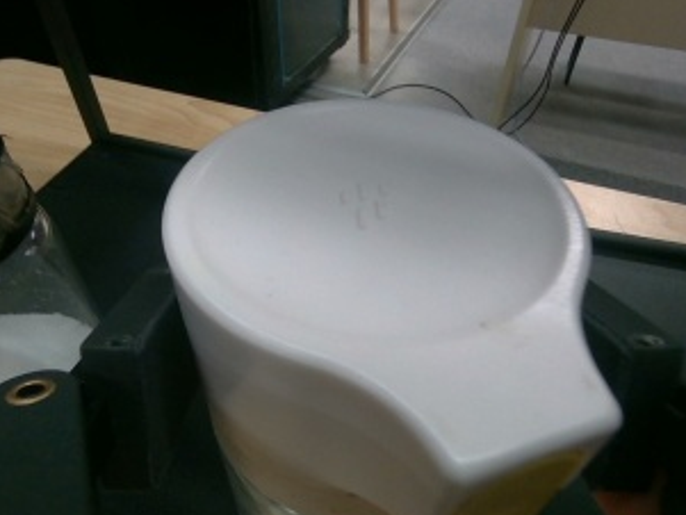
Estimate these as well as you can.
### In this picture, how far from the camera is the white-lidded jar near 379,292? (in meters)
about 0.051 m

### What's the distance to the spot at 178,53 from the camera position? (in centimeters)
about 125.0 cm

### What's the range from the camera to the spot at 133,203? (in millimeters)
about 269 mm

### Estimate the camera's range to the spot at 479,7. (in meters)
about 2.252 m

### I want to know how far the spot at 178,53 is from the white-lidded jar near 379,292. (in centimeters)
about 137.9 cm

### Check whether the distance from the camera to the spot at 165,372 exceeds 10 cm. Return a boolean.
false

